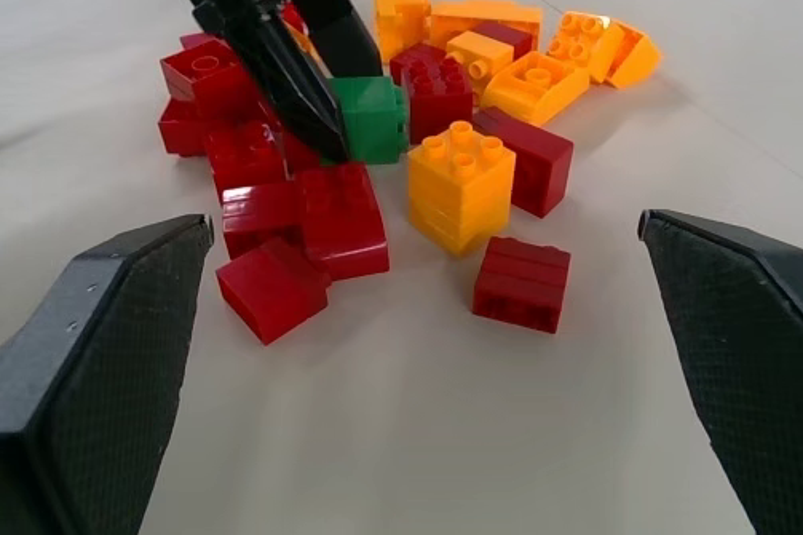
- What is the real-world size of the green block at its longest?
[A] 0.06m
[B] 0.04m
- B
- What's the distance from my viewpoint to the green block?
[A] 0.28m
[B] 0.20m
- A
- Could a parallel gripper set to 0.012m close around the green block?
[A] Yes
[B] No
- B
